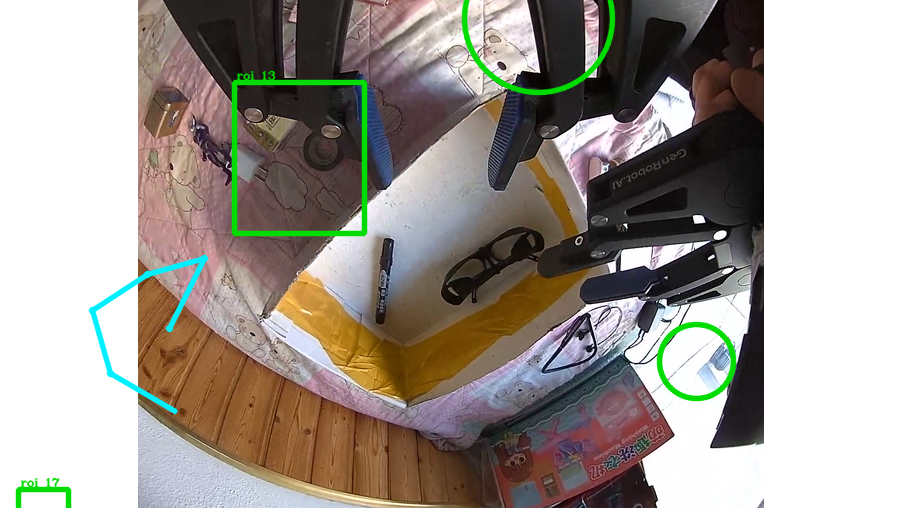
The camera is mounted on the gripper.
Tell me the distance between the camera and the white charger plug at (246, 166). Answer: about 0.229 m
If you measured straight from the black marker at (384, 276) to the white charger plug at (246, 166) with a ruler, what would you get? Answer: about 0.219 m
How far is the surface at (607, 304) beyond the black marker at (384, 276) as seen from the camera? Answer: about 0.117 m
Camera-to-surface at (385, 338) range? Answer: about 0.384 m
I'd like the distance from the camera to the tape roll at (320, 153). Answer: about 0.254 m
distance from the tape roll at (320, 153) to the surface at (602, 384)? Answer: about 0.779 m
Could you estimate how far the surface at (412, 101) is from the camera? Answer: about 0.246 m
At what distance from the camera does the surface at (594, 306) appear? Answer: about 0.443 m
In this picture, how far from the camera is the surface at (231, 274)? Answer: about 0.307 m
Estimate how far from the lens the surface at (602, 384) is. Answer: about 0.578 m
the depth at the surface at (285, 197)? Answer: about 0.274 m
